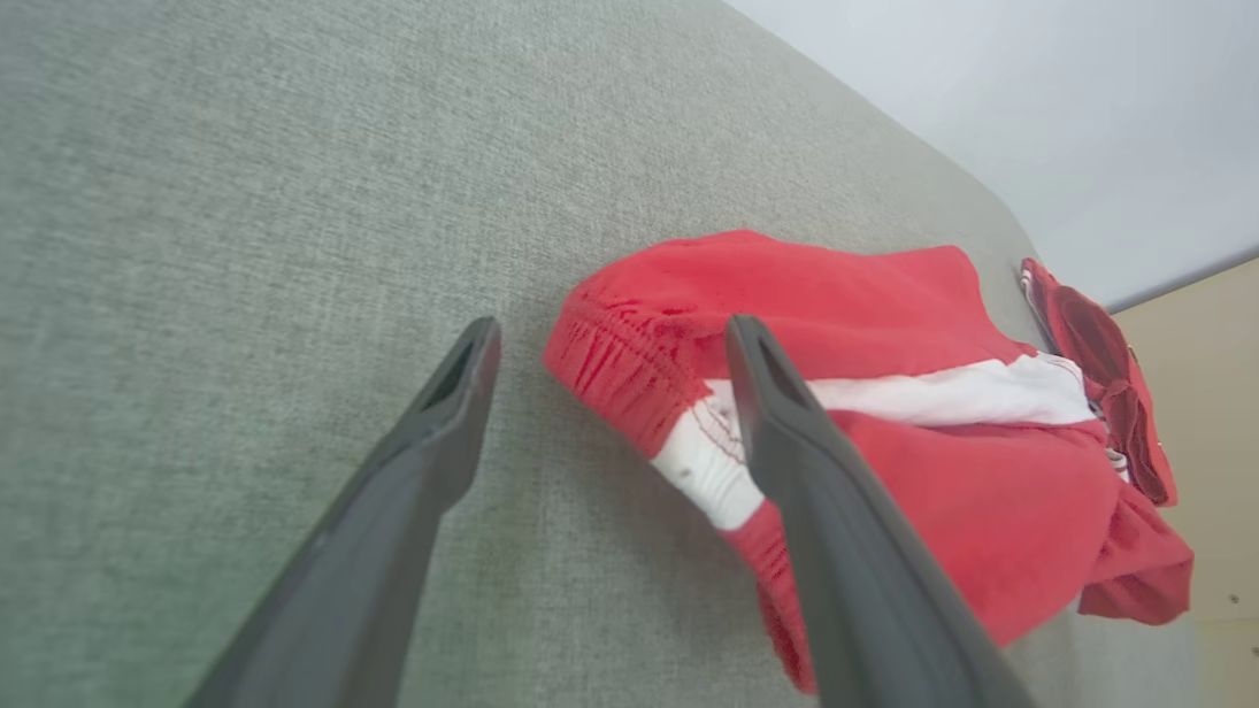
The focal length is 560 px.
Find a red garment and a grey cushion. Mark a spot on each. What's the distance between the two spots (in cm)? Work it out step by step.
Red garment: pixel (960, 410), depth ≈ 17.2 cm
Grey cushion: pixel (286, 114), depth ≈ 13.8 cm
Gap across the image ≈ 20.8 cm
Depth gap = 17.2 - 13.8 = 3.4 cm
Distance = √(gap across the image² + depth gap²) = √(20.8² + 3.4²) = 21.1 cm
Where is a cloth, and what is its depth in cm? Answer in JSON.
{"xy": [1083, 332], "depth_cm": 40.2}
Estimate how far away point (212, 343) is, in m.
0.111
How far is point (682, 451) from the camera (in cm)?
11.1
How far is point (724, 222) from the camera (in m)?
0.226
